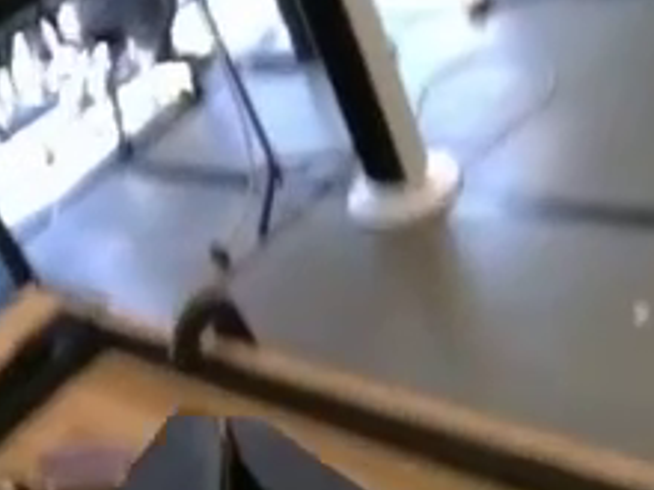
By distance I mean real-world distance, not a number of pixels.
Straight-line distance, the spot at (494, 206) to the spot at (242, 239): 68 centimeters.
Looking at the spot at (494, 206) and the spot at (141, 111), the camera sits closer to the spot at (494, 206).
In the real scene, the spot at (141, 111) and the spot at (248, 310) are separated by 149 centimeters, point to point.
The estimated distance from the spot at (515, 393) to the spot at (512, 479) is 133 centimeters.
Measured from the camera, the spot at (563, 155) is 248 centimeters away.
